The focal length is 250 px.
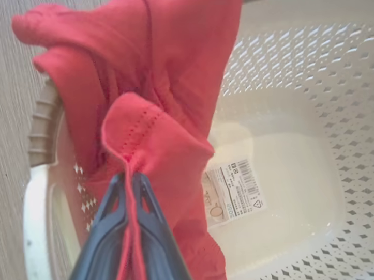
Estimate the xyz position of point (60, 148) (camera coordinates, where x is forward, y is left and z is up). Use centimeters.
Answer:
(10.6, 5.7, -0.4)

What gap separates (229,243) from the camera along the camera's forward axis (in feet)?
0.90

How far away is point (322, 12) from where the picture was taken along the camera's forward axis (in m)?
0.18

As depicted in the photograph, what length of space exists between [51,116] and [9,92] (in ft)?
0.63

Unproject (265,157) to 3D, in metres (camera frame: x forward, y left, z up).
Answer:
(0.296, -0.083, -0.019)

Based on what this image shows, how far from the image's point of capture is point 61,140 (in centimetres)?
10.7

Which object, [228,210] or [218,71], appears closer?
[218,71]

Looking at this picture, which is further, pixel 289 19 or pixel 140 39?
pixel 289 19

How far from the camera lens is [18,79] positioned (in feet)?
0.80

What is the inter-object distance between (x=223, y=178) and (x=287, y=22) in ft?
0.51

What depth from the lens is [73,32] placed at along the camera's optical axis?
0.329 feet

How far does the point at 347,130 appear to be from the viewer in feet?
0.95

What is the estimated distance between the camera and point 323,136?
30.8cm

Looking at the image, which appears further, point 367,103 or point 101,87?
point 367,103

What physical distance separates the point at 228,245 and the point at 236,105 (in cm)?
14.8

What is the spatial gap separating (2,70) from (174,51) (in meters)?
0.23

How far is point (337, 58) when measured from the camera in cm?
24.0
